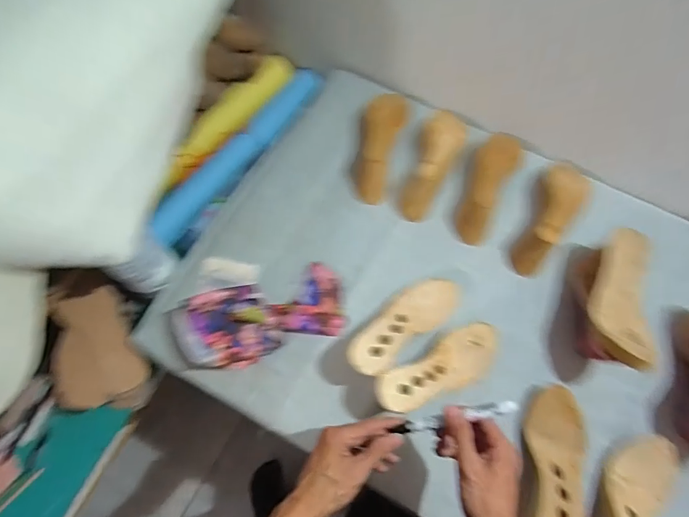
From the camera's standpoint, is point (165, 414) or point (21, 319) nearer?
point (21, 319)

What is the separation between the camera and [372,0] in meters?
0.937

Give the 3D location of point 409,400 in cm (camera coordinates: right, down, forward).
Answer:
(9.1, 20.0, 58.6)

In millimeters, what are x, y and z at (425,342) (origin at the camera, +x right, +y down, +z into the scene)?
(131, 134, 669)

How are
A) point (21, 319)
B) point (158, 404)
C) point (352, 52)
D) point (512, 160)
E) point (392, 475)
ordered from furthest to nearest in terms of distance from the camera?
1. point (158, 404)
2. point (352, 52)
3. point (512, 160)
4. point (392, 475)
5. point (21, 319)

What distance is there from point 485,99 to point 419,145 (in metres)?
0.346

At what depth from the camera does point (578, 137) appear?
98.0 cm

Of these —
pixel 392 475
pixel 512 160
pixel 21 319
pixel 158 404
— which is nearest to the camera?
pixel 21 319

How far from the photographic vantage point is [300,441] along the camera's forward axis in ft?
2.163

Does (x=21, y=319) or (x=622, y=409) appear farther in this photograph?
(x=622, y=409)

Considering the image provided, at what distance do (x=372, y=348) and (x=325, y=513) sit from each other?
21.7 cm

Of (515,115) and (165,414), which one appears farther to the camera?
(165,414)

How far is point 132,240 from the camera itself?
554 mm

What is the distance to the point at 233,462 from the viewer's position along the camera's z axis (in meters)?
1.317

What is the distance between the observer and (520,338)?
74.1cm

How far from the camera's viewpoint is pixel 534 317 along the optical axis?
0.738 metres

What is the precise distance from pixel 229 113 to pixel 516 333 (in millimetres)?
748

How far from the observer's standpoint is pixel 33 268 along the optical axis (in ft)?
1.596

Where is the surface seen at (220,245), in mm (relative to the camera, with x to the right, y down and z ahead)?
(-216, -22, 726)

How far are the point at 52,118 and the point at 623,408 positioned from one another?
870 millimetres

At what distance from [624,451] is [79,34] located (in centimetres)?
93.1

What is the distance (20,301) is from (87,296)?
24.4 centimetres

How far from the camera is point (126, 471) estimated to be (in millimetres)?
1370
